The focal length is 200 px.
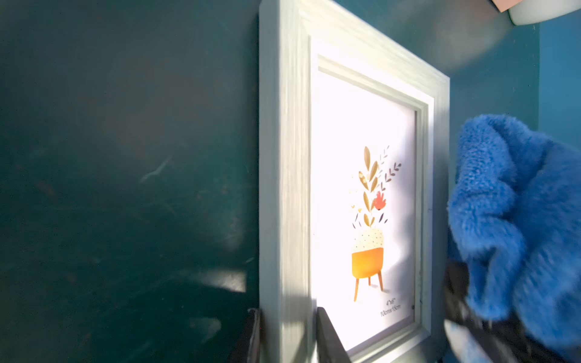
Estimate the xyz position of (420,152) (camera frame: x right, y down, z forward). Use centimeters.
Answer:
(9.7, -2.4, 14.8)

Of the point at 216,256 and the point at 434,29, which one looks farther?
the point at 434,29

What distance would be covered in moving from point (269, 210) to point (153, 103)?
58 millimetres

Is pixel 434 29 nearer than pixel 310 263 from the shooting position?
No

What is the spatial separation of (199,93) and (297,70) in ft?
0.136

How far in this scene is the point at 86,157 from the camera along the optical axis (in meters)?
0.067

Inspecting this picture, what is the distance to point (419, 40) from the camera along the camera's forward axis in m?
0.162

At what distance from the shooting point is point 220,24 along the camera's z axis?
87mm

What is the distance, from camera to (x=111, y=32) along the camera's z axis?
0.070m

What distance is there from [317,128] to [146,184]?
3.00 inches

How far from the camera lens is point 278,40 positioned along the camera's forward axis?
82 mm

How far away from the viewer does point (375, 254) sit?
129 mm

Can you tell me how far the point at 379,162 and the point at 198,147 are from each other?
4.18 inches

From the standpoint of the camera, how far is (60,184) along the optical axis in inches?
2.54

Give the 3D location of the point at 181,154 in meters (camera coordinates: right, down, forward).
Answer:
(-0.042, -0.012, 0.081)

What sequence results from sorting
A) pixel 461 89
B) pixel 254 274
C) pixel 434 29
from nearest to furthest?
pixel 254 274
pixel 434 29
pixel 461 89

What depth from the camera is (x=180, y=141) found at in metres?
0.080
